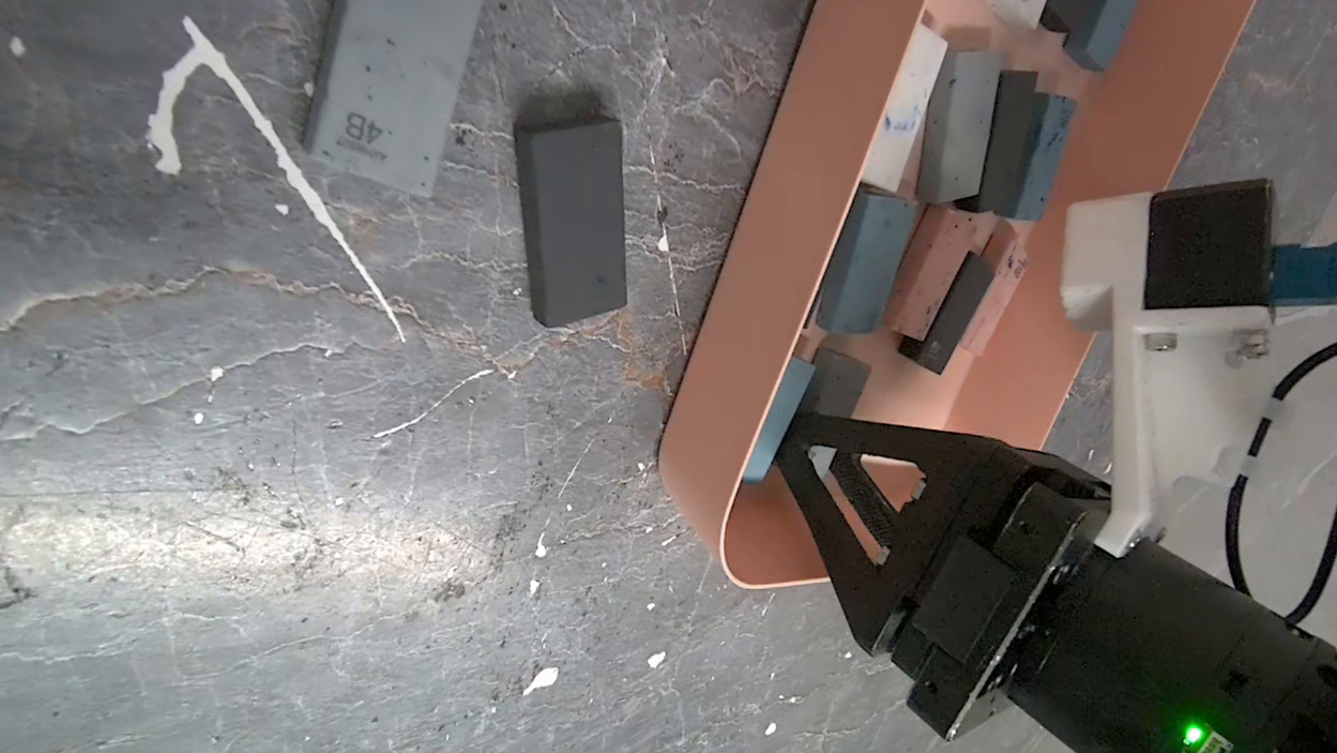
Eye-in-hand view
State whether the dark eraser at 573,220 lies to the right or left of the storage box at 808,166 as seen in the image.
Left.

Horizontal direction for moving the flat grey eraser at 398,38 to the storage box at 808,166? (left/right)
Right.

In terms of width, is the dark eraser at 573,220 smaller than 1.3 centimetres?
No.

